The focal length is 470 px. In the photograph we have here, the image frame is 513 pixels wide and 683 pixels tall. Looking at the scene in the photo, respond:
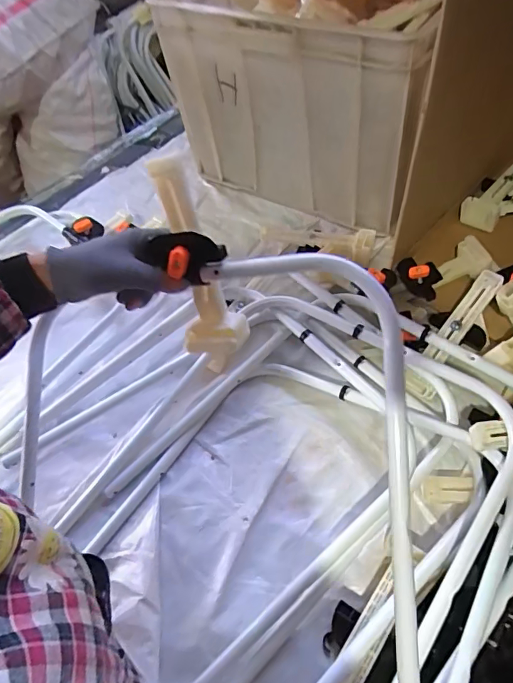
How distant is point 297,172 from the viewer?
0.87 m

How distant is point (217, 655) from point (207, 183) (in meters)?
0.85

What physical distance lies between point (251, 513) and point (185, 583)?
0.11 m

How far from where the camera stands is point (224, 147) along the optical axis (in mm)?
917

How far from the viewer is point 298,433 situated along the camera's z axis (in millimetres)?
650

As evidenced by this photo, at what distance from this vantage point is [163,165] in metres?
0.43

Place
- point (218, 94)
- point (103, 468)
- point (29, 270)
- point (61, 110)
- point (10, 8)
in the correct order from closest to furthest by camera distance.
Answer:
1. point (29, 270)
2. point (103, 468)
3. point (218, 94)
4. point (10, 8)
5. point (61, 110)

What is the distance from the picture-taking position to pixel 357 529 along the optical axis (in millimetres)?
521

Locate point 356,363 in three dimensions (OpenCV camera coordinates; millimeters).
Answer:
(144, 31, 670)

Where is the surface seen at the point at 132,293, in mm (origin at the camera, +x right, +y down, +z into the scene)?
(-125, -48, 473)

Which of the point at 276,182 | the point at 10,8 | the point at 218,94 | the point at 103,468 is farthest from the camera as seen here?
the point at 10,8

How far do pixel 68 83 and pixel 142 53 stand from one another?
9.52 inches

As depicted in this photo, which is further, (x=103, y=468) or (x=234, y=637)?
(x=103, y=468)

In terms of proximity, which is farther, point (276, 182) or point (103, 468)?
point (276, 182)

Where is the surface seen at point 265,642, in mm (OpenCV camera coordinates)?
(10, 321, 496)

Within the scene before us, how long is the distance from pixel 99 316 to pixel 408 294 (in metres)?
0.53

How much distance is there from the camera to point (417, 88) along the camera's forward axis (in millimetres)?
661

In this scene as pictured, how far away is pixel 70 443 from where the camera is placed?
672mm

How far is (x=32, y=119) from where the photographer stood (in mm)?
1469

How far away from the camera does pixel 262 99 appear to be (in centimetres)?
78.1

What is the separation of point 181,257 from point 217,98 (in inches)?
21.19

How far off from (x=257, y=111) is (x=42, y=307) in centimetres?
55.1

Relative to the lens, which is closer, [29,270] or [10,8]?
[29,270]
